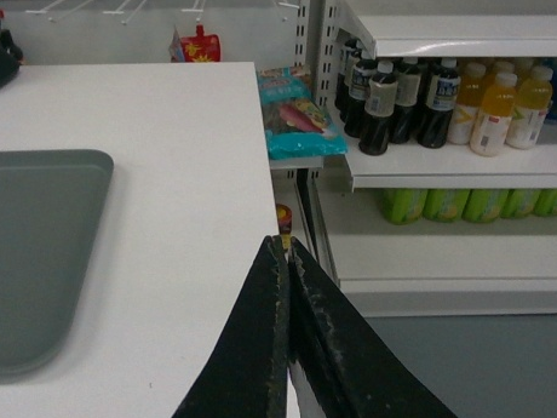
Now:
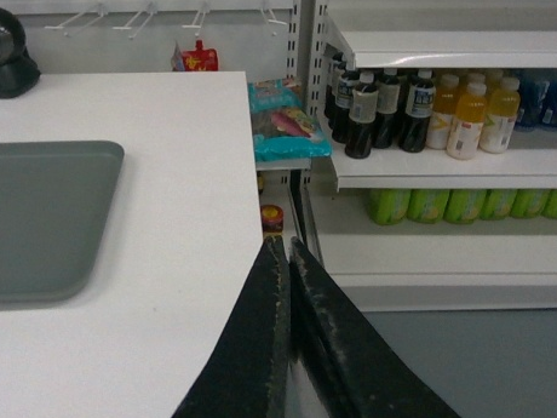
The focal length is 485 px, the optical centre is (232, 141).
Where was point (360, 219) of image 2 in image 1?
[372, 218]
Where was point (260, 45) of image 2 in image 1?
[266, 30]
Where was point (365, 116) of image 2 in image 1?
[382, 110]
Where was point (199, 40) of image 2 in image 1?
[199, 25]
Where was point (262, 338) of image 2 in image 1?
on the gripper
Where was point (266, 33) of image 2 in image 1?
[275, 17]
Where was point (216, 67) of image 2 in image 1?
[218, 55]
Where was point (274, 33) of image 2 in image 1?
[284, 18]
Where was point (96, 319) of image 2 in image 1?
[73, 400]
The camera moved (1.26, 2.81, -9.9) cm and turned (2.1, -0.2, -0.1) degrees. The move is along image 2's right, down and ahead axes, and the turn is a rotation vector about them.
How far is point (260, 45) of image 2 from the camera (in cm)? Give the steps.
Match in image 1: (266, 30)
Lens distortion: small
With the camera's turn undone = (266, 30) rotated by (-2.1, 0.2, 0.1) degrees = (268, 49)
Disparity in x = 268 - 260 = 8 px, too small to triangulate
Estimated depth ≈ 129.8 cm
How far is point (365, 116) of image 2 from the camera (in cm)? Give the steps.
Match in image 1: (382, 110)
Lens distortion: small
With the camera's turn undone = (382, 110) rotated by (-2.1, 0.2, 0.1) degrees = (384, 128)
Disparity in x = 384 - 365 = 19 px
Pixels from centre = 384 - 232 = 152 px
Depth = (focal length × move right - pixels from centre × move ahead) / disparity = (485 × 1.26 - 152 × (-9.9)) / 19 = (611.1 - (-1504.8)) / 19 = 2115.9 / 19 = 111.4 cm
